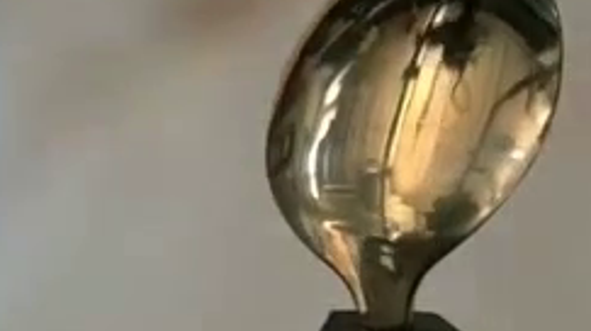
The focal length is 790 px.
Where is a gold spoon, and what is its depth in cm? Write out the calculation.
Pixel: (419, 110)
Opposite edges: (320, 20), (512, 188)
Apparent size = √((512 − 320)² + (188 − 20)²) = 255 px
Real size ≈ 3.5 cm
Distance = focal length × real size / apparent size = 790 × 3.5 / 255 = 10.8 cm
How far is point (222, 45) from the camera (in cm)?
32.1
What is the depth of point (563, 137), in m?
0.248
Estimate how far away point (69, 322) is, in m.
0.245
